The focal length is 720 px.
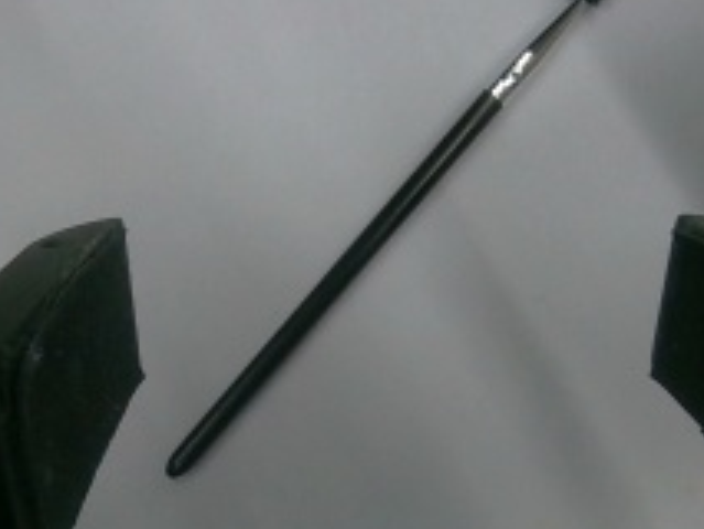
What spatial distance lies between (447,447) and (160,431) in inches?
2.69

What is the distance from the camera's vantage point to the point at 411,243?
0.168m

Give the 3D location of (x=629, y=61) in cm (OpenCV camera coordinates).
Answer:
(6.3, -4.6, 16.5)

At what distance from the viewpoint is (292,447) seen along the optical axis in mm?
168

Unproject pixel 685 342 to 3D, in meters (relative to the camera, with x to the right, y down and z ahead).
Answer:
(0.046, 0.011, 0.098)

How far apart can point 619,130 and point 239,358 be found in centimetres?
10.2

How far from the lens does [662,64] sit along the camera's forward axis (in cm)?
16.4

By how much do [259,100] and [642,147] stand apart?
0.293ft

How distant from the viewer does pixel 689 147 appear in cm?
16.2

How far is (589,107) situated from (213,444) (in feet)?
0.386

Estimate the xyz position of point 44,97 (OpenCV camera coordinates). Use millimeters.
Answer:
(-76, -42, 178)

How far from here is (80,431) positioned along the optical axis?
82 millimetres

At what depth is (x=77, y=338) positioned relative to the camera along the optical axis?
0.082 metres

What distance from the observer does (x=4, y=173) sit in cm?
17.9

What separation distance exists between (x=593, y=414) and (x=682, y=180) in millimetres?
57

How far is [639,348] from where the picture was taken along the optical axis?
161mm

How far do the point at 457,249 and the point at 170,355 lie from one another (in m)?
0.073

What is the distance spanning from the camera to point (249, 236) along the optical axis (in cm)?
17.2
